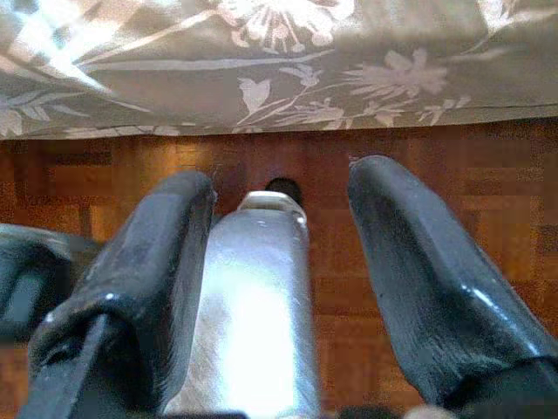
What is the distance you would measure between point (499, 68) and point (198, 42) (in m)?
0.23

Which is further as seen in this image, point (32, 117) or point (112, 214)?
point (112, 214)

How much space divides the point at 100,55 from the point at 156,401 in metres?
0.25

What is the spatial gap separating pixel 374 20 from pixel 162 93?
0.17 meters

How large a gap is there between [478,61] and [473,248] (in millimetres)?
265

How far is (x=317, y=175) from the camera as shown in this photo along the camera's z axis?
63.3 centimetres

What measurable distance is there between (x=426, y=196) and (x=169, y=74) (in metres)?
0.25

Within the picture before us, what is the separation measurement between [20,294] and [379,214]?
26.4cm

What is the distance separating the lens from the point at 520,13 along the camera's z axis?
0.710 ft

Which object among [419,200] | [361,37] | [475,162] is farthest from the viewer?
[475,162]

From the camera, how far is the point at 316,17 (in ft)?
0.73

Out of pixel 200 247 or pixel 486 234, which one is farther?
pixel 486 234

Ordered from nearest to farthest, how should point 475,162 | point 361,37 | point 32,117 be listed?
point 361,37
point 32,117
point 475,162

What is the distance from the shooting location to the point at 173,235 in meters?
0.06

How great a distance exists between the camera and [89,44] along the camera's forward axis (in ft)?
0.78

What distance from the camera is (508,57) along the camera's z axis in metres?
0.26

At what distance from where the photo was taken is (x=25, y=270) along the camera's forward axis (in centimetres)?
25.1

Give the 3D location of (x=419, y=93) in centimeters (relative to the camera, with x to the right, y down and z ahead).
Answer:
(13.7, -10.8, 33.1)

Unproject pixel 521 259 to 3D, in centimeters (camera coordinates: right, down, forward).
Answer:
(47.0, 10.2, 65.9)

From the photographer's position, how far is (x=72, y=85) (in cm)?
26.5

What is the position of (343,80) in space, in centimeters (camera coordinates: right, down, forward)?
(5.7, -10.7, 29.6)

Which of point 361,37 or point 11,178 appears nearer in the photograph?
point 361,37

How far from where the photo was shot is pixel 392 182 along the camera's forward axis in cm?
7.6
